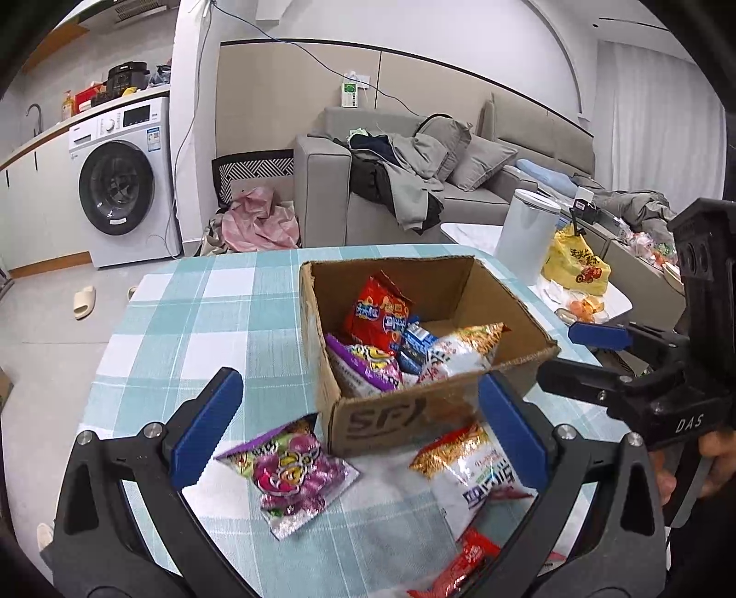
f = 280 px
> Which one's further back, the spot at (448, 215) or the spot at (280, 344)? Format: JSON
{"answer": "spot at (448, 215)"}
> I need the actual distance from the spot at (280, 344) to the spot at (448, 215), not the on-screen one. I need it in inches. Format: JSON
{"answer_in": 52.5}
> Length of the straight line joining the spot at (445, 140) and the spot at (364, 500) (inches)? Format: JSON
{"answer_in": 67.6}
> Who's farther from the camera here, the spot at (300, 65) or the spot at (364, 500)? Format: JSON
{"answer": "spot at (300, 65)"}
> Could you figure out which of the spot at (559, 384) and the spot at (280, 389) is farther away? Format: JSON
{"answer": "spot at (280, 389)"}
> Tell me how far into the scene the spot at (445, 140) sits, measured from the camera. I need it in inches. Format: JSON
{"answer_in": 57.4}
